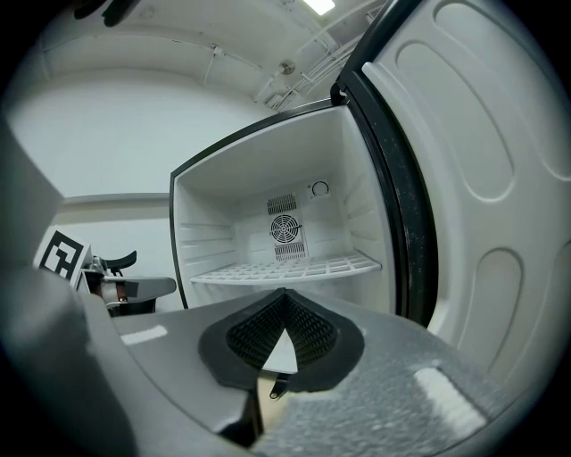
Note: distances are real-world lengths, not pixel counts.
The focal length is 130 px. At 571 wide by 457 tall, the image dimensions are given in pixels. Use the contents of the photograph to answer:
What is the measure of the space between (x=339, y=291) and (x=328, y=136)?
353 millimetres

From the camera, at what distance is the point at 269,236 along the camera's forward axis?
400 mm

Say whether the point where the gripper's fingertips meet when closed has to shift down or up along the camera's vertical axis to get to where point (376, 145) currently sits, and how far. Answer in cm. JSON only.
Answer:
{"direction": "up", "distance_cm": 13.4}

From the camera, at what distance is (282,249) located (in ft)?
1.28

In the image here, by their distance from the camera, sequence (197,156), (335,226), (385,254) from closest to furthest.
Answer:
(385,254) → (197,156) → (335,226)

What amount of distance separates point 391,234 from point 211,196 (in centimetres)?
41.1

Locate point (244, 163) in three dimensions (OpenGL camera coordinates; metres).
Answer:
(-0.086, 0.127, -0.262)

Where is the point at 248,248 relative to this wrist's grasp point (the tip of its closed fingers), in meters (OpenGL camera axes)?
(-0.113, -0.025, -0.314)

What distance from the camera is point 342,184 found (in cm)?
29.6

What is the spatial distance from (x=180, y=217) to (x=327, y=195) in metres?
0.37

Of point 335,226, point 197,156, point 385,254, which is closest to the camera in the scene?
point 385,254

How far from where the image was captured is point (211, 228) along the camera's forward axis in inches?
13.49

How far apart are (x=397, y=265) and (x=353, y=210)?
0.14 m

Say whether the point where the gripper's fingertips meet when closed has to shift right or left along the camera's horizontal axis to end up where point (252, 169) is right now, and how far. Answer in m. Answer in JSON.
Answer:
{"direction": "left", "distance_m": 0.069}

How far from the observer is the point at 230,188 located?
356mm

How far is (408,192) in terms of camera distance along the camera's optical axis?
8.6 cm

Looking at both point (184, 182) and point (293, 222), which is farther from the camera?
point (293, 222)

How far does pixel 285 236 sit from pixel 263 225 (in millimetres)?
77

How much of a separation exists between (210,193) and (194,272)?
0.21 meters

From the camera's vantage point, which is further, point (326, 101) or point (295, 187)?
point (295, 187)

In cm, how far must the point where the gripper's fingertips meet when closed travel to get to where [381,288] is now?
15.7

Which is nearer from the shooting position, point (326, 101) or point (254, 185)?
point (326, 101)

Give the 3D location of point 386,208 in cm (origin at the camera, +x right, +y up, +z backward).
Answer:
(11.8, 1.9, -13.5)

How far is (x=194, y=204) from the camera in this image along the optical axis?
297 millimetres

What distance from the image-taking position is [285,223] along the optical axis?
386mm

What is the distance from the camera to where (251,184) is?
0.36 meters

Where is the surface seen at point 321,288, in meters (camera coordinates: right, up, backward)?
(0.094, -0.169, -0.328)
